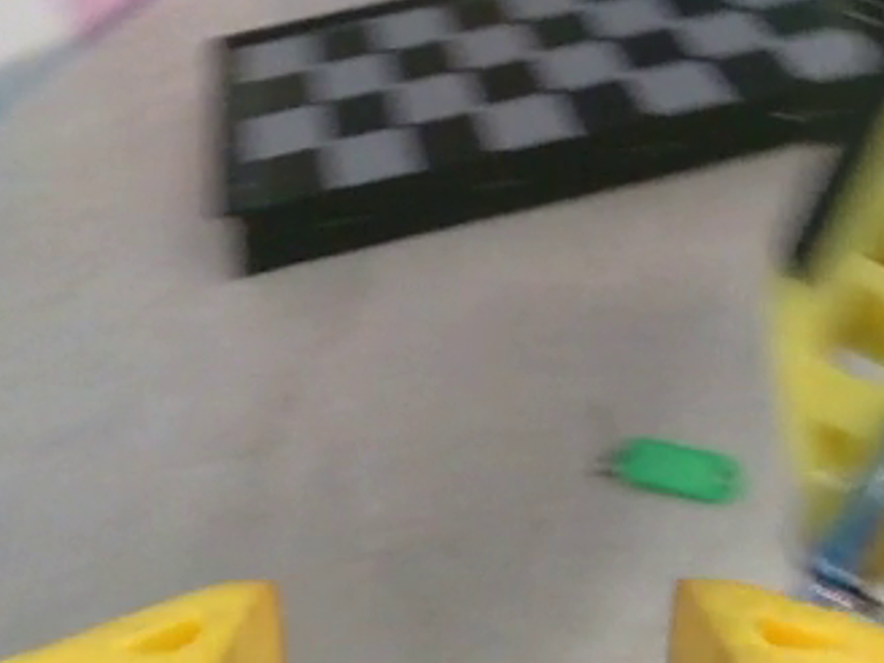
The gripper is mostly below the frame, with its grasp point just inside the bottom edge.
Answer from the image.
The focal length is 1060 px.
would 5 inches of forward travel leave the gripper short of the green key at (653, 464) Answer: Yes
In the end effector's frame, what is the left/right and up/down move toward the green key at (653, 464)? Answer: Right by 2.8 inches / down by 7.2 inches
